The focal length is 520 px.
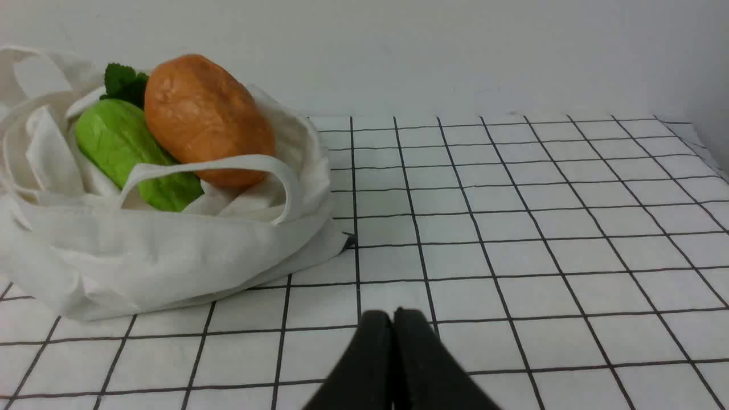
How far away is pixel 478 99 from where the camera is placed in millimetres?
564

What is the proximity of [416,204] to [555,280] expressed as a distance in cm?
12.9

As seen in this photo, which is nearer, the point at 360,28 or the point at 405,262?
the point at 405,262

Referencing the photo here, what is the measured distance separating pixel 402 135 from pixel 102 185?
12.03 inches

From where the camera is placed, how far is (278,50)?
526mm

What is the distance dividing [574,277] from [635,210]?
0.112 metres

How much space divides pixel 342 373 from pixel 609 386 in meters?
0.251

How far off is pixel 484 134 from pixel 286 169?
0.304m

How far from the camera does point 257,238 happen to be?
292mm

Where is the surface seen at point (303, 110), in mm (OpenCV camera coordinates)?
(-79, -115, 569)

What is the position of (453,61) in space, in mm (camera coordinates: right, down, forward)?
(81, -158, 536)

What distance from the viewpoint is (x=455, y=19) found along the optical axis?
20.03 inches

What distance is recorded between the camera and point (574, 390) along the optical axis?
285 millimetres

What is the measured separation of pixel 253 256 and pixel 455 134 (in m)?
0.309

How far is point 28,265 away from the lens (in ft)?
0.942

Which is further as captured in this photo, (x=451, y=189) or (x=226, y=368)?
(x=451, y=189)

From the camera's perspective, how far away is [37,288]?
0.969 feet

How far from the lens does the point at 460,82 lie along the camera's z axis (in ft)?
1.809

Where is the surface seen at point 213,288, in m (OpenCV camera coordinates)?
(-0.091, 0.042, 0.293)

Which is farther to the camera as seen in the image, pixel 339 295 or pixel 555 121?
pixel 555 121

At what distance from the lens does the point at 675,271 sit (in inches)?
14.39
